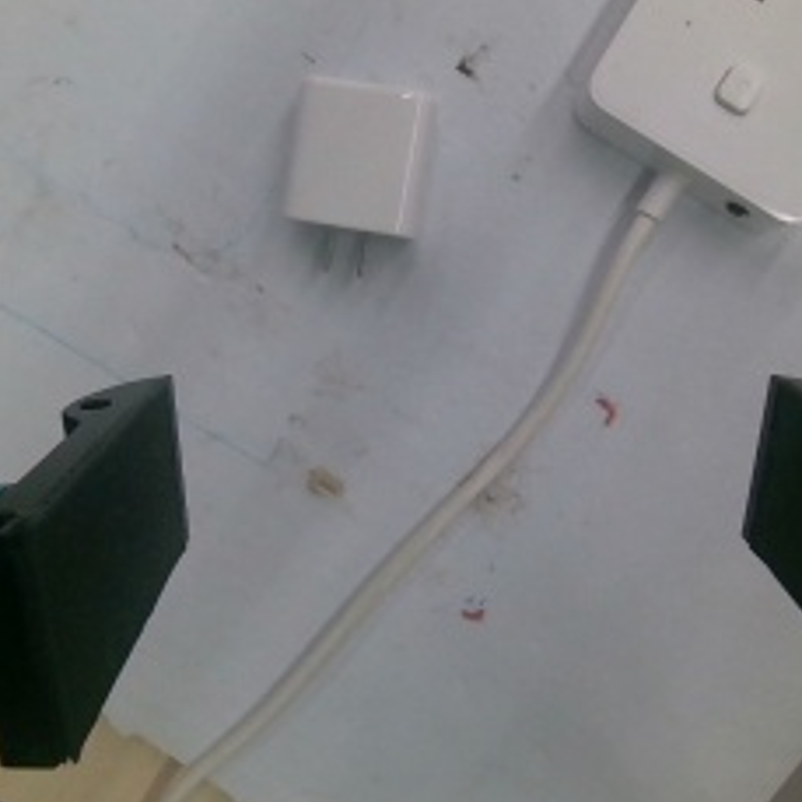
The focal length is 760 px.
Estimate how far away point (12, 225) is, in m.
0.297
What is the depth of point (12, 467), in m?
0.311
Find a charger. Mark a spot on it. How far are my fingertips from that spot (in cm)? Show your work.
Where the fingertips would meet: pixel (467, 427), depth ≈ 11.2 cm
Charger: pixel (358, 155), depth ≈ 25.4 cm
Ahead = object depth − fingertip depth = 25.4 − 11.2 = 14.2 cm
Right of the fingertips ≈ -2.4 cm
Down from the fingertips ≈ -8.8 cm
Straight-line distance = √(ahead² + right² + down²) = √(14.2² + (-2.4)² + (-8.8)²) = 16.9 cm
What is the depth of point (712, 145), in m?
0.244
